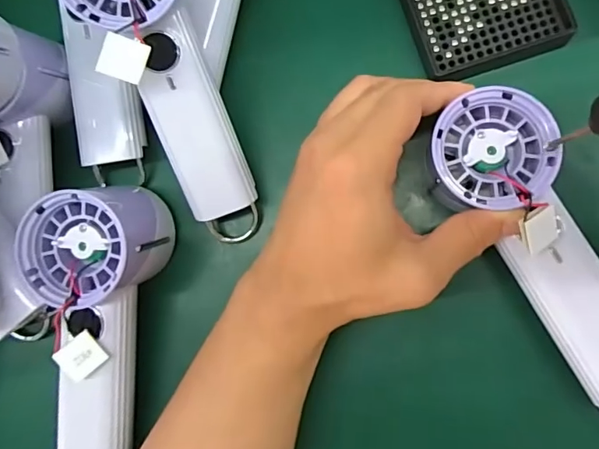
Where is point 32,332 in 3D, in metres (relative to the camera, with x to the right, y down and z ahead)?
(-0.172, 0.067, 0.335)

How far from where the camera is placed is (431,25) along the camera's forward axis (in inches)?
11.03

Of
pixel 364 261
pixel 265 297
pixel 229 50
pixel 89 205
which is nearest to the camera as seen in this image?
pixel 364 261

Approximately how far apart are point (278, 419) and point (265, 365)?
1.26 inches

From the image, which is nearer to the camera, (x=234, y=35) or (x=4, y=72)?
(x=4, y=72)

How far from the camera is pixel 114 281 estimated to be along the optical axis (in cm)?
26.6

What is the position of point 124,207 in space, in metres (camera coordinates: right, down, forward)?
(-0.096, -0.011, 0.272)

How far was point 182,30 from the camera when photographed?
252 millimetres

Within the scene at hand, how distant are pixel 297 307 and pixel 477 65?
178 millimetres

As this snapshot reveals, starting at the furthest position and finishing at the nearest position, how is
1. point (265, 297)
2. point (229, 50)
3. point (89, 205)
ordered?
point (229, 50) → point (89, 205) → point (265, 297)

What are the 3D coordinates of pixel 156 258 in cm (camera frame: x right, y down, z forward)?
(-8.4, 1.9, 29.7)

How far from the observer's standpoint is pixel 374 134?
215 mm

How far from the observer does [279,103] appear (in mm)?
319

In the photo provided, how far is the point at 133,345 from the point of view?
30.0cm

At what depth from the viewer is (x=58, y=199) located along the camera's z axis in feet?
0.885

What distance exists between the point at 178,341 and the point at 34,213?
0.119m

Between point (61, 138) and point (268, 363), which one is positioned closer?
point (268, 363)

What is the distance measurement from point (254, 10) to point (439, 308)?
22.7 centimetres

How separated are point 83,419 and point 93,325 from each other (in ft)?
0.184

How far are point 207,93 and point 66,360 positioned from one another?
0.532 ft

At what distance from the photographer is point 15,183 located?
0.980 ft

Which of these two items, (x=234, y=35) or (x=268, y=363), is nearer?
(x=268, y=363)

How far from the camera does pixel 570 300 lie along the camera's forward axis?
23.9cm
